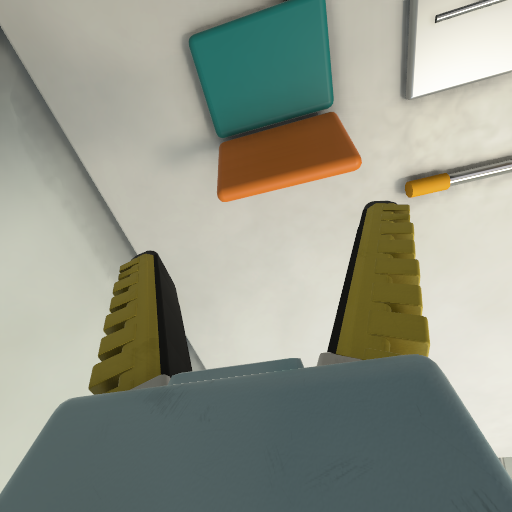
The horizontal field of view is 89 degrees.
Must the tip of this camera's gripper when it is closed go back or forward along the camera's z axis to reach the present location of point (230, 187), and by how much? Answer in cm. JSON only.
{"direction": "forward", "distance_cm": 10.8}

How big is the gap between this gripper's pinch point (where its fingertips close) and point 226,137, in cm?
22.5

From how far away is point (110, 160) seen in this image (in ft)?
1.119

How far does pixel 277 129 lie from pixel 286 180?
87 mm

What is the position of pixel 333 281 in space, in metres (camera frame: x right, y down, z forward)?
(0.132, 0.044, 0.441)

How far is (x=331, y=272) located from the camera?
0.431 meters

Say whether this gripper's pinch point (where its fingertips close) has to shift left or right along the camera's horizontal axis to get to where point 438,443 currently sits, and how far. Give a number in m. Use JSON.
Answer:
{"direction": "right", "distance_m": 0.023}

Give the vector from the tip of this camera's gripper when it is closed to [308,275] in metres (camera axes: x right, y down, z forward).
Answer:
(0.087, 0.036, 0.295)

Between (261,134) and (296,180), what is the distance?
0.296 feet

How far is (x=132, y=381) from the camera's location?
0.070 meters

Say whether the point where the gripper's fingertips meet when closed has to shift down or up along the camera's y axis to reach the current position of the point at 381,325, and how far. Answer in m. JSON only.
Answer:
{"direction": "down", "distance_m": 0.020}

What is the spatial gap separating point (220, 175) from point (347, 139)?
0.129 m

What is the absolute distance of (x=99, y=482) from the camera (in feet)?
0.135

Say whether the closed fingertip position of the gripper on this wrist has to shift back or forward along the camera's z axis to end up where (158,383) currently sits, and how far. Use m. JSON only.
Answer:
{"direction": "back", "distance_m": 0.076}

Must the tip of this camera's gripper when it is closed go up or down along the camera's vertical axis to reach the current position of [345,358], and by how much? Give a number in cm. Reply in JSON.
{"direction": "down", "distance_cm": 2.6}

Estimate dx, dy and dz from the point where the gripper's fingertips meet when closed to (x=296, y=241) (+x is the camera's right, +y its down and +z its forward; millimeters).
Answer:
(61, -19, 260)

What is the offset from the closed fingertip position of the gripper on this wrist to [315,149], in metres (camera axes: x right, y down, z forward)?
(0.056, -0.100, 0.109)

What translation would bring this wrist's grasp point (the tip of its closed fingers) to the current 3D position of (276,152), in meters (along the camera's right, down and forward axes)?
(0.019, -0.103, 0.123)

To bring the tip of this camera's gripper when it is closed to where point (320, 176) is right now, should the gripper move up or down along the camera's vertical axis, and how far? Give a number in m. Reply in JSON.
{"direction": "up", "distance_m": 0.070}

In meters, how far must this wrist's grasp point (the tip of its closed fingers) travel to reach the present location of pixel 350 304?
0.073
